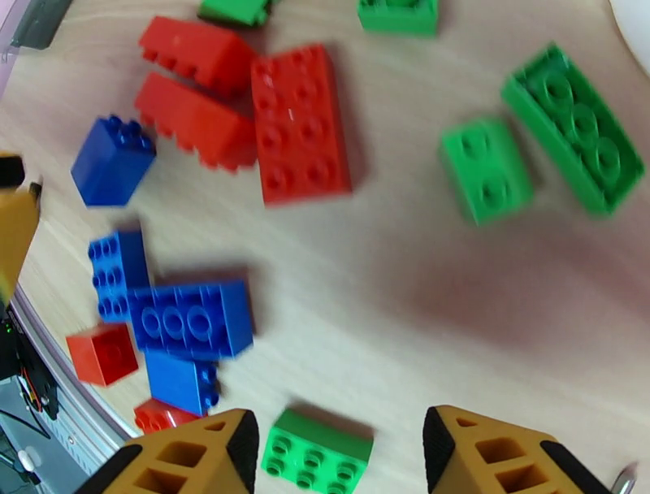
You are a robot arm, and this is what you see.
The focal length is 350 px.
| the blue lego at pixel x=116, y=157 offset from fingertips (metres) | left 0.109, then up 0.066, then forward 0.085 |
| shift to point the gripper at the large green brick at pixel x=317, y=457 (metres) | left 0.010, then down 0.058 |
| remaining stroke from the jaw tips to the smaller blue brick at pixel x=181, y=383 (metres) | 0.049 |
